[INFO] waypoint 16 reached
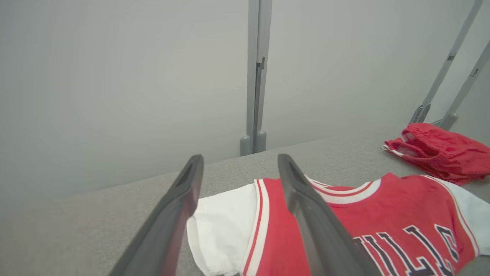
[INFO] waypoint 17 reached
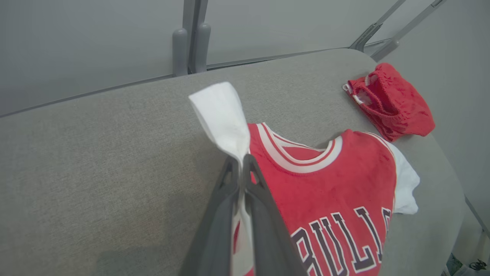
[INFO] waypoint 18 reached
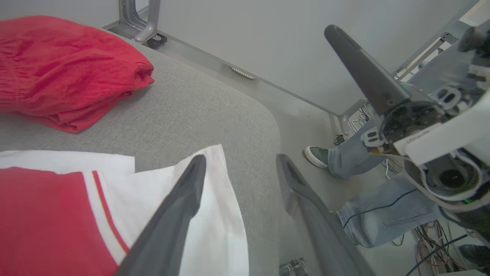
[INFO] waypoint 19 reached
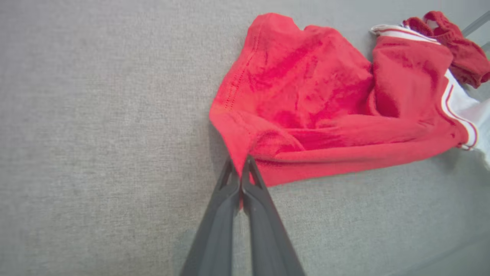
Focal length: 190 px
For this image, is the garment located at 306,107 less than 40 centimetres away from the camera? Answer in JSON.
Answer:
{"answer": true}
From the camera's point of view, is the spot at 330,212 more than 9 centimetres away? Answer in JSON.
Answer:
{"answer": true}
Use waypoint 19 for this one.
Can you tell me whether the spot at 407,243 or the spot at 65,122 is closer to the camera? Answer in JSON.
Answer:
{"answer": "spot at 65,122"}
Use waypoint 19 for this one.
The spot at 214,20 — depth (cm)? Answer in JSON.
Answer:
{"answer_cm": 22.9}
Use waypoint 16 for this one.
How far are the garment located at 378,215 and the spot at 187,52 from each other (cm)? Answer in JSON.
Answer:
{"answer_cm": 51.3}
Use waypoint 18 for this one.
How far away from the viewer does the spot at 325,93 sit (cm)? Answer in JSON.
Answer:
{"answer_cm": 102.4}
